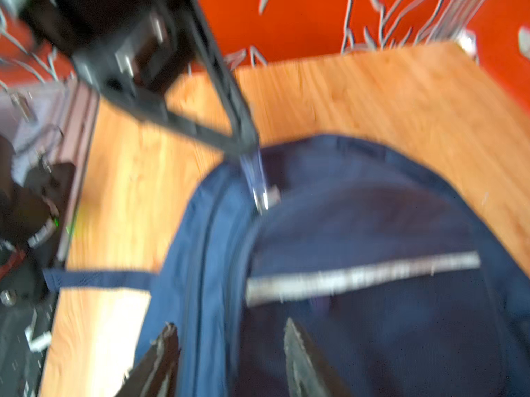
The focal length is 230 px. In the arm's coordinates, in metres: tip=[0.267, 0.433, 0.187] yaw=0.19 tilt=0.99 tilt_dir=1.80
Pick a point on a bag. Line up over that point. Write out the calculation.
Bag: pixel (393, 299)
Spot straight below the gripper: (240, 339)
Error right in the image ≈ 0.130 m
Error up in the image ≈ 0.025 m
Image right, in the arm's axes = (cos(yaw), sin(yaw)) = (cos(0.19), sin(0.19)) = (0.982, 0.189)
Image up, in the arm's axes = (-sin(yaw), cos(yaw)) = (-0.189, 0.982)
Move = error right · image right + error up · image up = 0.130 · (0.982, 0.189) + 0.025 · (-0.189, 0.982) = (0.123, 0.049) m
New position = tip + move = (0.267, 0.433) + (0.123, 0.049) = (0.390, 0.482) m
Distance to move = √(0.123² + 0.049²) = 0.132 m
Lined up before the move (within 0.02 m)? 0.132 ≥ 0.02, so no
